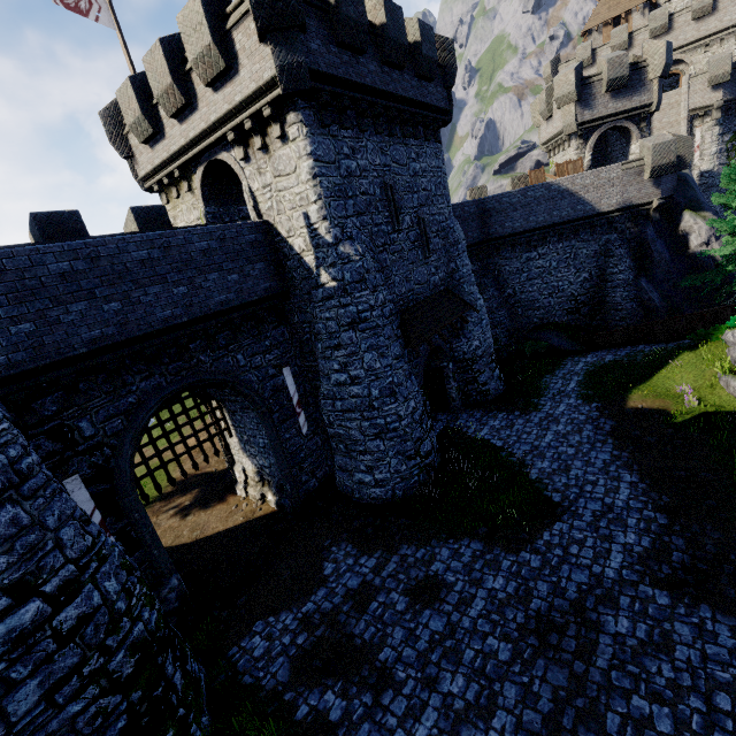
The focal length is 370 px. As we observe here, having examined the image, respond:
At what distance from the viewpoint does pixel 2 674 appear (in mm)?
5625

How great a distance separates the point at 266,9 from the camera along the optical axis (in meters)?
9.66

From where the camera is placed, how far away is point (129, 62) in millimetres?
15336

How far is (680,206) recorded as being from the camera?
78.0 ft

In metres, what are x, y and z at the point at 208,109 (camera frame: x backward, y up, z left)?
(-12.48, 8.75, 5.40)

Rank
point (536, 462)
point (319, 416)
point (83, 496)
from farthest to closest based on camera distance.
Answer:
point (319, 416) → point (536, 462) → point (83, 496)

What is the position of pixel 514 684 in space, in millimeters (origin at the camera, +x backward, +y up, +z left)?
(-7629, -6568, -3040)

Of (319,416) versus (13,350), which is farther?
(319,416)

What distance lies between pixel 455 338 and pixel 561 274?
1136 cm

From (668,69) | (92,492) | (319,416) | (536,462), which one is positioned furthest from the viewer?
(668,69)

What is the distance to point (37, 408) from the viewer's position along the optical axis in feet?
29.2

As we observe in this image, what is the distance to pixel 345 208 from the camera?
12594mm

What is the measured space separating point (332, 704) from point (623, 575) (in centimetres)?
766

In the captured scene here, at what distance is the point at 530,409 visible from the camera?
18.0m

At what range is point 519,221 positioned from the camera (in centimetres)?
2377

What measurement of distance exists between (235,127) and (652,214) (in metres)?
24.7

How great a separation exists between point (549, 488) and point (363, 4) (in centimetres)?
1701

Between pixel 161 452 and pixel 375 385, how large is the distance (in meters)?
8.47

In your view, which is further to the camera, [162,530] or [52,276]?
[162,530]

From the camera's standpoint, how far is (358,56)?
40.2 ft

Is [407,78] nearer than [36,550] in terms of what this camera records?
No

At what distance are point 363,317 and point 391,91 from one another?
28.4 ft

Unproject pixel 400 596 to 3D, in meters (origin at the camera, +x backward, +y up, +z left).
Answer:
(-10.27, -6.37, -0.91)
